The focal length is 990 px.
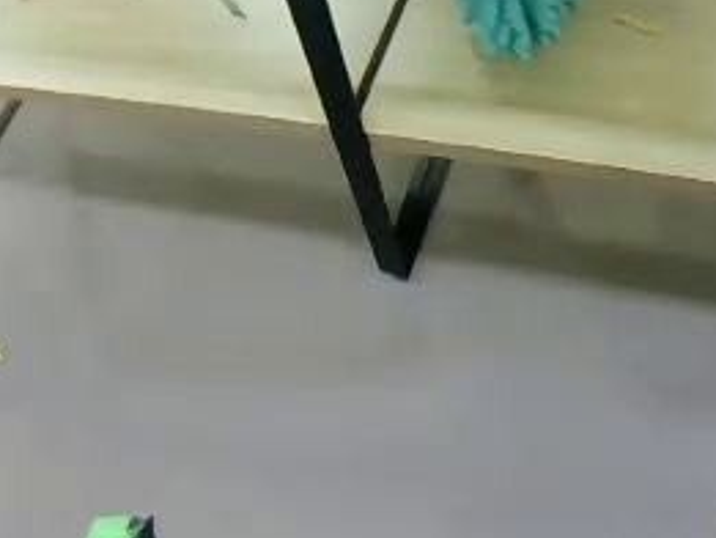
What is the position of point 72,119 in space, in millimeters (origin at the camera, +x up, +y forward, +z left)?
(132, 851, 255)

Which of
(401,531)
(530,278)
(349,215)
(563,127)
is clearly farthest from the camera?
(349,215)

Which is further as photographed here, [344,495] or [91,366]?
[91,366]

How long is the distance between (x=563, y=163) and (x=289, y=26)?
0.209m

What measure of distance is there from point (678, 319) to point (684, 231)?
70 mm

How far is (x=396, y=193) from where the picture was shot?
0.740 metres

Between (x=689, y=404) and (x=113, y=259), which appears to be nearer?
(x=689, y=404)

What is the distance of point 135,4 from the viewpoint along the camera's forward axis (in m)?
0.669

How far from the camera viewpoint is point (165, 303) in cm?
73.1

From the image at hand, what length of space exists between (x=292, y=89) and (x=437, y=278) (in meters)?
0.180

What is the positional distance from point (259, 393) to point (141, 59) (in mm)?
240

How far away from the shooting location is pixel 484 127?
54.7 centimetres

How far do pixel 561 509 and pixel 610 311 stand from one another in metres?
0.142

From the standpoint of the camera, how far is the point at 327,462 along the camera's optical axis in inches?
25.20

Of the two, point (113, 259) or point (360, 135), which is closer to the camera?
point (360, 135)

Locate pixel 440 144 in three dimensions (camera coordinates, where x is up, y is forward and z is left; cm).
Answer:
(7.0, 54.9, -4.6)

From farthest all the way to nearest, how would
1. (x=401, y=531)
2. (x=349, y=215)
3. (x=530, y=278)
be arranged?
(x=349, y=215) > (x=530, y=278) > (x=401, y=531)

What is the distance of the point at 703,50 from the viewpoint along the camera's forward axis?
544 millimetres

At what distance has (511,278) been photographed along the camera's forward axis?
0.681m

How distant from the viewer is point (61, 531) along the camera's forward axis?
2.141ft

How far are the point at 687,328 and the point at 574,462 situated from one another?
121 mm

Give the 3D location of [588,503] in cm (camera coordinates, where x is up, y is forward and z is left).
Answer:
(-14.6, 59.0, -14.2)

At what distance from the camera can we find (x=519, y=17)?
560 millimetres
